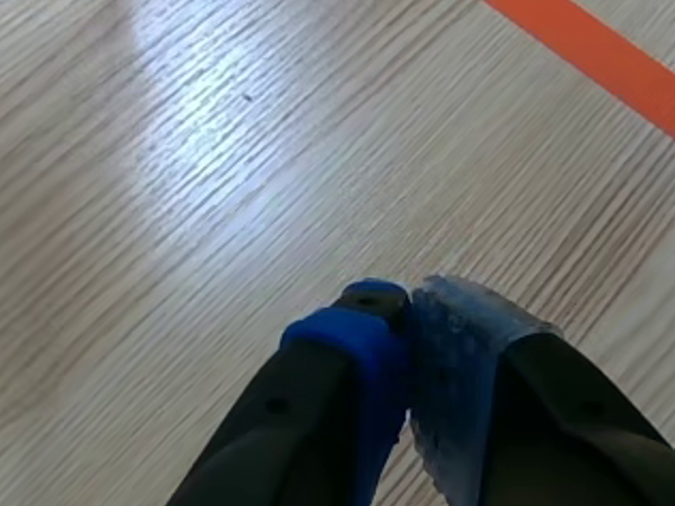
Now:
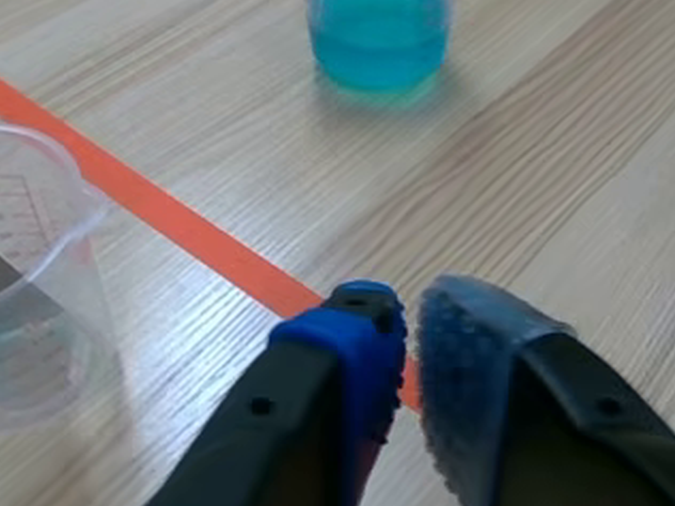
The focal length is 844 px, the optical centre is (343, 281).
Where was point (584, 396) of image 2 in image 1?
on the gripper
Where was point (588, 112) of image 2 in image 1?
out of view
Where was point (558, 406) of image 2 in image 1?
on the gripper
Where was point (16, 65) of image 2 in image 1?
out of view
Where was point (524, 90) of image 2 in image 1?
out of view
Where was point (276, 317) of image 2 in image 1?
out of view
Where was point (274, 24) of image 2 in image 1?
out of view
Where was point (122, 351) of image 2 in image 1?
out of view
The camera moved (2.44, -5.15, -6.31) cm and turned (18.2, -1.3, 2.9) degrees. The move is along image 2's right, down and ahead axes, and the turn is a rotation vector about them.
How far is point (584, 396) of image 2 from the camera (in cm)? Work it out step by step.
Match in image 1: it moves with the camera, so can't triangulate
Estimated depth ≈ 6.9 cm
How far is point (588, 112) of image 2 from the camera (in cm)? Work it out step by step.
Match in image 1: out of view, so can't triangulate
Estimated depth ≈ 45.8 cm
